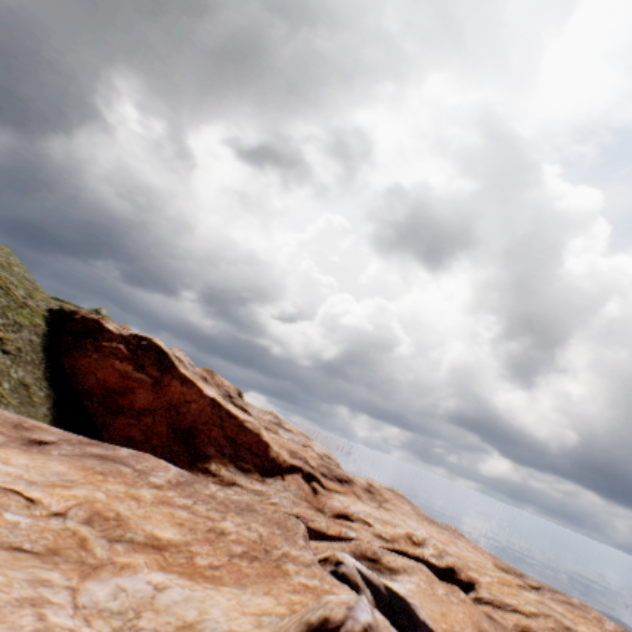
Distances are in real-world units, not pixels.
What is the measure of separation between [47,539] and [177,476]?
8.87 meters

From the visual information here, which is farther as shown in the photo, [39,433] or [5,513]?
[39,433]

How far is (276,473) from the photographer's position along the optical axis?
4420 cm

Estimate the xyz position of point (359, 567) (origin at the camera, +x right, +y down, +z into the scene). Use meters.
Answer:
(2.23, 11.80, 22.79)

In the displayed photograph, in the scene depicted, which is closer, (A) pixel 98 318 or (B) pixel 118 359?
(B) pixel 118 359

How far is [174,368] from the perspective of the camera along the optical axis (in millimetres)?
42834

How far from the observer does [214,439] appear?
42157 millimetres

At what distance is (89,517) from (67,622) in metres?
6.99

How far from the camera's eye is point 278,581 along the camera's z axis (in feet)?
66.3

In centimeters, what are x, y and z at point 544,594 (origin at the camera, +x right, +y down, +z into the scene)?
(2475, 2982, 4974)

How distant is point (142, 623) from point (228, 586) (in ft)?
13.8

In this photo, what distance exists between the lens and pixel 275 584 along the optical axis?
20.0 meters

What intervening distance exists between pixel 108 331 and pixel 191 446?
12866mm

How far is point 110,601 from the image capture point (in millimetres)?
15980

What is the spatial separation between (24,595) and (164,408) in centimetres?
2659

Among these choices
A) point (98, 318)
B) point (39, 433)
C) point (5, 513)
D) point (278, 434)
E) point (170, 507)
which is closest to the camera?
point (5, 513)

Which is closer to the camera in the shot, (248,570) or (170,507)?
(248,570)

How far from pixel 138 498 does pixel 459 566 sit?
78.2 ft

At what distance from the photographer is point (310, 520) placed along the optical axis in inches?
1422

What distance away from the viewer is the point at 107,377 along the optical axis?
137 ft

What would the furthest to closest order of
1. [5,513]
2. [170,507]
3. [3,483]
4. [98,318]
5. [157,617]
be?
[98,318] > [170,507] > [3,483] > [5,513] > [157,617]

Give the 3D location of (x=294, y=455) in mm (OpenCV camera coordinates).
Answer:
(-1676, 13288, 46651)

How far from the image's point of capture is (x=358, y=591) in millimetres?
21475
